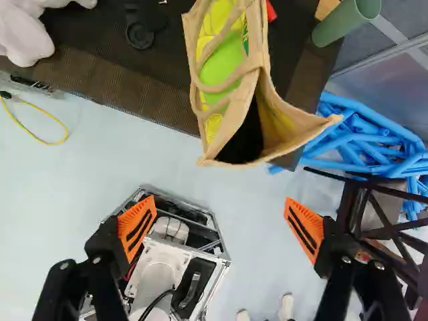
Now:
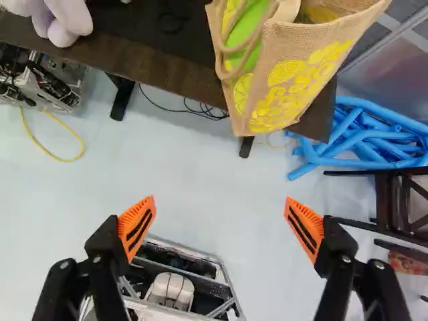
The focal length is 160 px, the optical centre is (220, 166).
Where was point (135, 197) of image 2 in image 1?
[123, 182]
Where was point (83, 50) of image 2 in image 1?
[47, 70]
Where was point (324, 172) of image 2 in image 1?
[304, 168]
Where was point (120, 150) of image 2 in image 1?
[105, 135]
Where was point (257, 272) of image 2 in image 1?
[230, 247]
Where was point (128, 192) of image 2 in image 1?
[116, 176]
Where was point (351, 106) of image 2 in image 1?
[344, 106]
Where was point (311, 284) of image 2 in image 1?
[274, 258]
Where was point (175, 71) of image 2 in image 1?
[148, 95]
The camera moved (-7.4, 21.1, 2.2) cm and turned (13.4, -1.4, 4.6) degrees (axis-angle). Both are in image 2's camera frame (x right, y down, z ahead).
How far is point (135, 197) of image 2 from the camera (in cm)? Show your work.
Same point in image 1: (123, 182)
Lens distortion: small
With the camera's turn undone = (123, 182) rotated by (-13.4, 1.4, -4.6) degrees = (126, 229)
Shift in y = 229 − 197 = 32 px
Pixels from centre = 229 − 166 = 63 px
Depth = (focal length × move down − pixels from centre × move ahead) ÷ shift = (160 × 21.1 − 63 × 2.2) ÷ 32 = (3376 − 138.6) ÷ 32 = 3237.4 ÷ 32 = 101.2 cm
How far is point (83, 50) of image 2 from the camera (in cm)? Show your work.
Same point in image 1: (47, 70)
Lens distortion: too large to triangulate
Depth ≈ 43.7 cm
